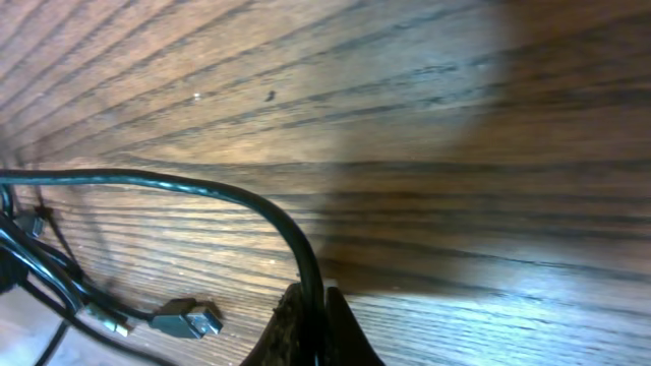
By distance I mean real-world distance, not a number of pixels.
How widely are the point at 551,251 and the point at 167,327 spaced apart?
0.16 metres

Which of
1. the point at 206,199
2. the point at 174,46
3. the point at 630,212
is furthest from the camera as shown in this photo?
the point at 206,199

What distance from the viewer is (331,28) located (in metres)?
0.07

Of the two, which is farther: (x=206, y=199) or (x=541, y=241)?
(x=206, y=199)

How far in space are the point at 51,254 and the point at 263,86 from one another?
0.637ft

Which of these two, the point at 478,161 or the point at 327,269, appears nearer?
the point at 478,161

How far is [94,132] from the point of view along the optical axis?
12.3 centimetres

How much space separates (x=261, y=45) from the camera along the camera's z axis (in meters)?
0.08

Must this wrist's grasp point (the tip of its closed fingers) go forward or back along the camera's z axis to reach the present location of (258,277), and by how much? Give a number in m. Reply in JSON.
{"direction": "forward", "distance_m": 0.023}

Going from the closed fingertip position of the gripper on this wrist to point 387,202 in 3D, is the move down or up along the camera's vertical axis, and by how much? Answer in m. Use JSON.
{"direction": "up", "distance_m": 0.030}

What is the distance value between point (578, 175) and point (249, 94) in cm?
7.4

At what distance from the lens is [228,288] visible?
12.9 cm

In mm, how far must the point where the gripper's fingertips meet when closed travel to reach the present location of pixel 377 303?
17

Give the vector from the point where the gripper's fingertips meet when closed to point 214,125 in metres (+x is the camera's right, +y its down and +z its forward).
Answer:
(-0.031, -0.051, 0.001)

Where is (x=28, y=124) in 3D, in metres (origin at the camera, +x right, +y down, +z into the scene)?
(-0.128, -0.025, 0.142)

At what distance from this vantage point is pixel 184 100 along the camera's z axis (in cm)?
9.6

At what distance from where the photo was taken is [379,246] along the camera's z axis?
88 mm

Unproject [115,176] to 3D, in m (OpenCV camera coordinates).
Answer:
(-0.072, -0.002, 0.113)

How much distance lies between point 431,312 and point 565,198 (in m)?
0.05

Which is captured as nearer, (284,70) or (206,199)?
(284,70)

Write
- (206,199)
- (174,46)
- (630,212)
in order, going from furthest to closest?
(206,199), (174,46), (630,212)

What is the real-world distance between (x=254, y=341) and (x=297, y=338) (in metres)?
0.09

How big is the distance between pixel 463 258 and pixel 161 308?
5.55 inches

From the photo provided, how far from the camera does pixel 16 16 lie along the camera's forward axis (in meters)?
0.11

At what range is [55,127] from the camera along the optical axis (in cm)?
13.3

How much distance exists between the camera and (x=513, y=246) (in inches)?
2.86

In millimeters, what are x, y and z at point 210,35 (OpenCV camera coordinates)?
(-28, -37, 83)
